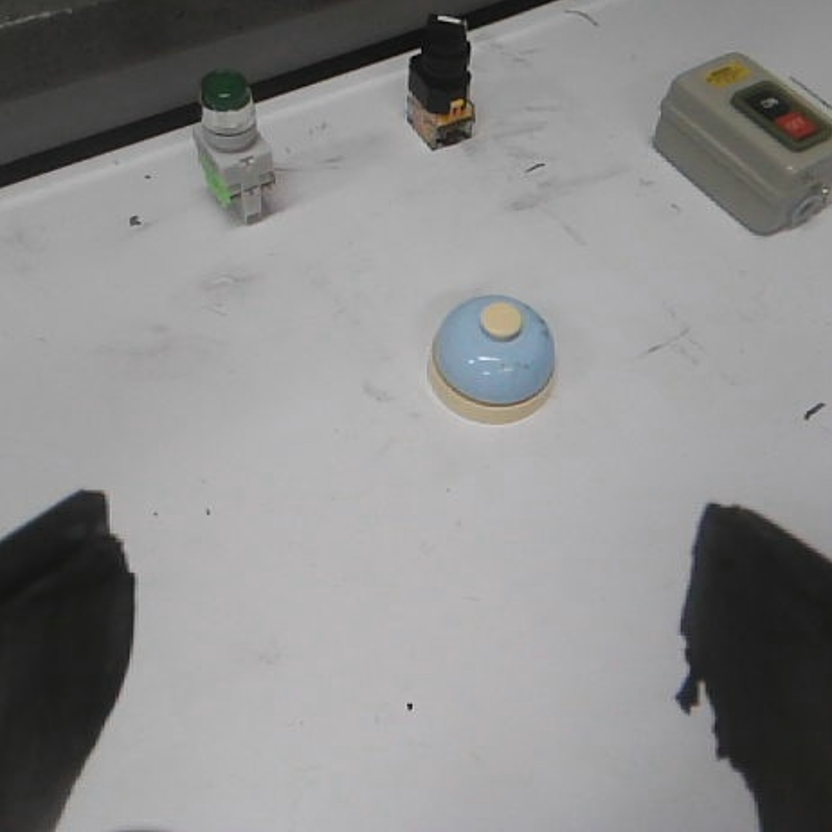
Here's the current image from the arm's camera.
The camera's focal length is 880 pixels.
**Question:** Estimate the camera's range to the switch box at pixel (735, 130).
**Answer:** around 487 millimeters

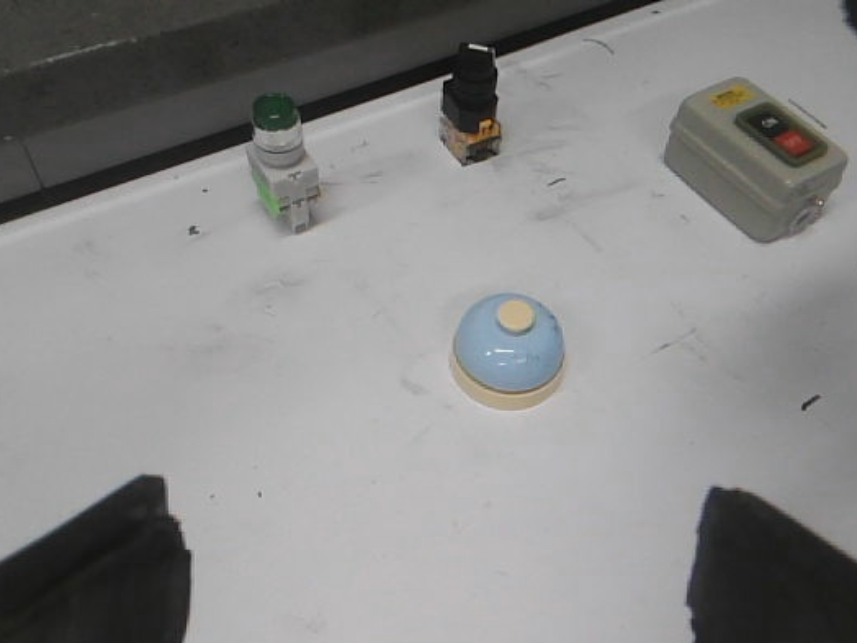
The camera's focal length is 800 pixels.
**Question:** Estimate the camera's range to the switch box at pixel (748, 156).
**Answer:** around 483 millimeters

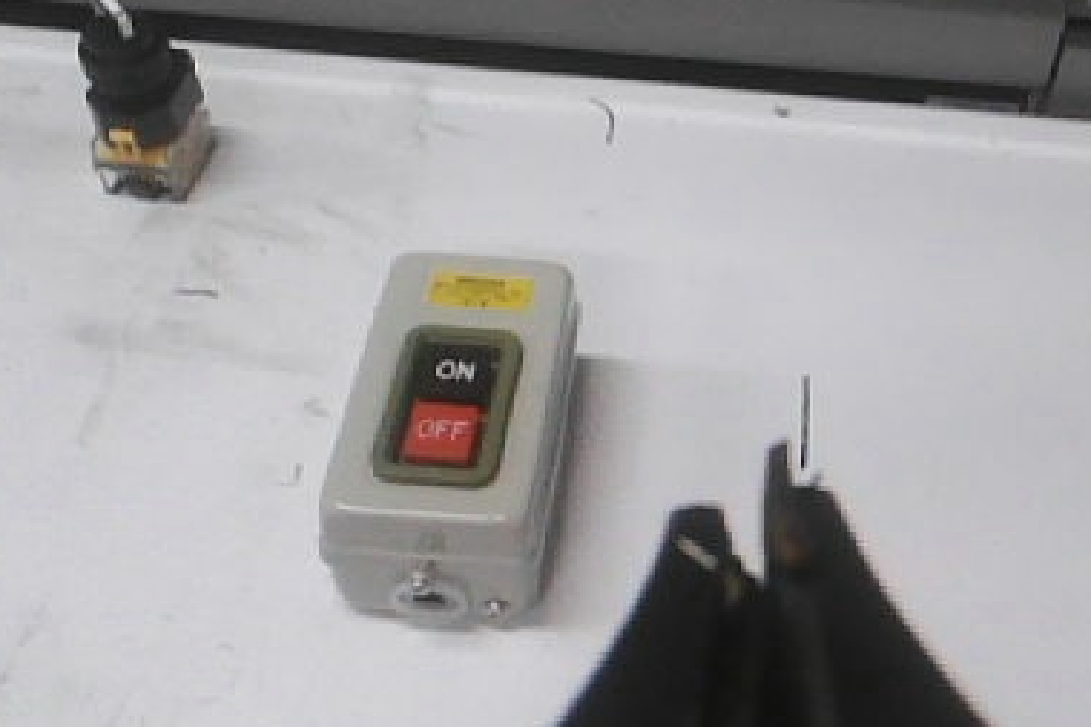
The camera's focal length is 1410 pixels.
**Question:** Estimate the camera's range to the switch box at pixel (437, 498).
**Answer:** around 364 millimeters

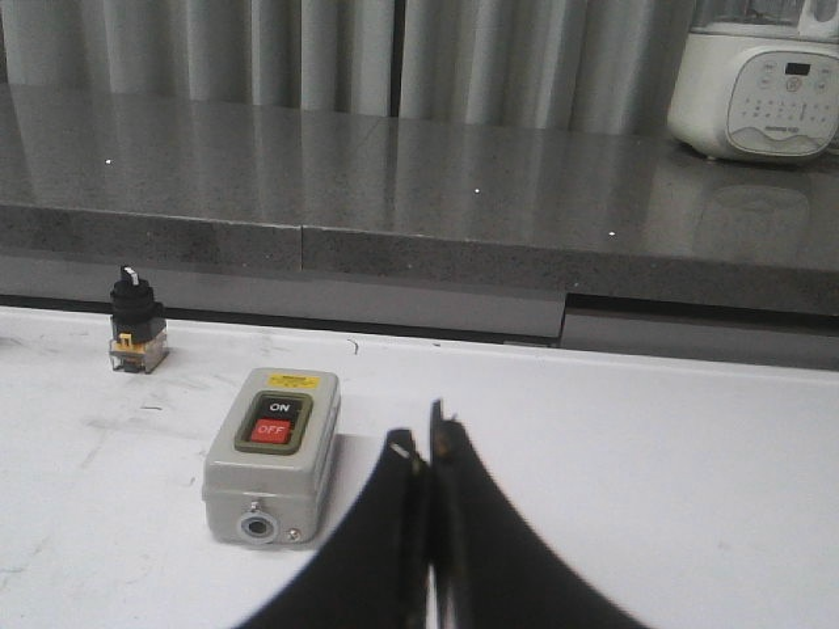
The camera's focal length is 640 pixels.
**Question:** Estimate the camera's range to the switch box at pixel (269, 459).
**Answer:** around 323 millimeters

